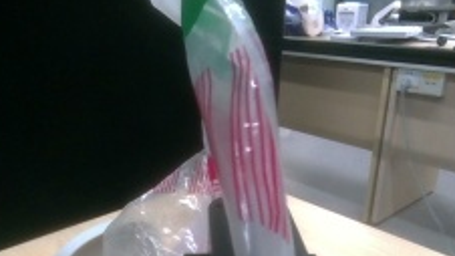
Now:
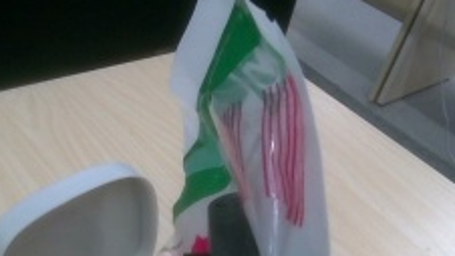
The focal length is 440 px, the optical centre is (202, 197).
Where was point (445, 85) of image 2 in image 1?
[430, 197]
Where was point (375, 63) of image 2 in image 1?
[360, 189]
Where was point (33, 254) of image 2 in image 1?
out of view
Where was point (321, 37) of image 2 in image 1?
[306, 177]
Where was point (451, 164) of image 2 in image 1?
out of view
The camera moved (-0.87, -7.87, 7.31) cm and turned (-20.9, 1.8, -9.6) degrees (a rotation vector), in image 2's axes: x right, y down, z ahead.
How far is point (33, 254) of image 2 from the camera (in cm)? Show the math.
Same point in image 1: out of view, so can't triangulate
Depth ≈ 16.1 cm
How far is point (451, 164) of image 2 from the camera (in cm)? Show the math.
Same point in image 1: out of view, so can't triangulate
Depth ≈ 165.9 cm
